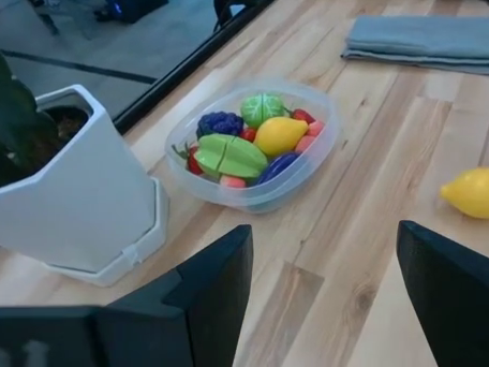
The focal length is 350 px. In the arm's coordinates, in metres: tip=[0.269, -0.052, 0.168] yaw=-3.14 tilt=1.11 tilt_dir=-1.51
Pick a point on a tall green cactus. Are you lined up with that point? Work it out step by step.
Tall green cactus: at (2, 136)
Where the gripper would land if lowered vertically: below the image
Gap right in the image ≈ -0.221 m
Gap up in the image ≈ 0.125 m
Image right, in the arm's axes = (cos(yaw), sin(yaw)) = (cos(-3.14), sin(-3.14)) = (-1.000, -0.002)
Image up, in the arm's axes = (-sin(yaw), cos(yaw)) = (0.002, -1.000)
Move = gap right · image right + gap up · image up = -0.221 · (-1.000, -0.002) + 0.125 · (0.002, -1.000) = (0.221, -0.125) m
Target = tip + move = (0.269, -0.052) + (0.221, -0.125) = (0.490, -0.177) m
Distance to move = √(0.221² + (-0.125)²) = 0.254 m
Lined up (within 0.02 m)? 0.254 ≥ 0.02, so no
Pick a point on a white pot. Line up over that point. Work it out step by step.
White pot: at (78, 216)
Where the gripper would land if lowered vertically: below the image
Gap right in the image ≈ -0.193 m
Gap up in the image ≈ 0.102 m
Image right, in the arm's axes = (cos(yaw), sin(yaw)) = (cos(-3.14), sin(-3.14)) = (-1.000, -0.002)
Image up, in the arm's axes = (-sin(yaw), cos(yaw)) = (0.002, -1.000)
Move = gap right · image right + gap up · image up = -0.193 · (-1.000, -0.002) + 0.102 · (0.002, -1.000) = (0.193, -0.102) m
Target = tip + move = (0.269, -0.052) + (0.193, -0.102) = (0.462, -0.154) m
Distance to move = √(0.193² + (-0.102)²) = 0.218 m
Already lined up (within 0.02 m)? 0.218 ≥ 0.02, so no
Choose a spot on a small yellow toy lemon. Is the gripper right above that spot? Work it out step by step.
Small yellow toy lemon: at (482, 193)
Where the gripper would land if lowered vertically: below the image
Gap right in the image ≈ 0.131 m
Gap up in the image ≈ 0.126 m
Image right, in the arm's axes = (cos(yaw), sin(yaw)) = (cos(-3.14), sin(-3.14)) = (-1.000, -0.002)
Image up, in the arm's axes = (-sin(yaw), cos(yaw)) = (0.002, -1.000)
Move = gap right · image right + gap up · image up = 0.131 · (-1.000, -0.002) + 0.126 · (0.002, -1.000) = (-0.131, -0.126) m
Target = tip + move = (0.269, -0.052) + (-0.131, -0.126) = (0.138, -0.178) m
Distance to move = √((-0.131)² + (-0.126)²) = 0.182 m
Lined up (within 0.02 m)? 0.182 ≥ 0.02, so no
